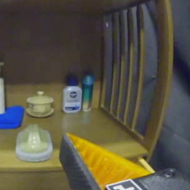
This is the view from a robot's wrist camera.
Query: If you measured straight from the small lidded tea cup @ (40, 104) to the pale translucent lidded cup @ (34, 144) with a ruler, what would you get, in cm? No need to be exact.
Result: Close to 23cm.
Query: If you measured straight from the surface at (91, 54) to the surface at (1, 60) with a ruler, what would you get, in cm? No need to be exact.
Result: Close to 30cm.
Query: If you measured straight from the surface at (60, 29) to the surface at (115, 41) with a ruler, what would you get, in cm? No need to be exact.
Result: Close to 19cm.
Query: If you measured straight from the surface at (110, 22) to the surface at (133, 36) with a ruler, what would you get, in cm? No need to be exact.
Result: Close to 16cm.
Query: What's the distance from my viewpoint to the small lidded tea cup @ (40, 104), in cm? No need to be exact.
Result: That's 59cm.
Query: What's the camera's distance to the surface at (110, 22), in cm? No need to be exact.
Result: About 61cm from the camera.
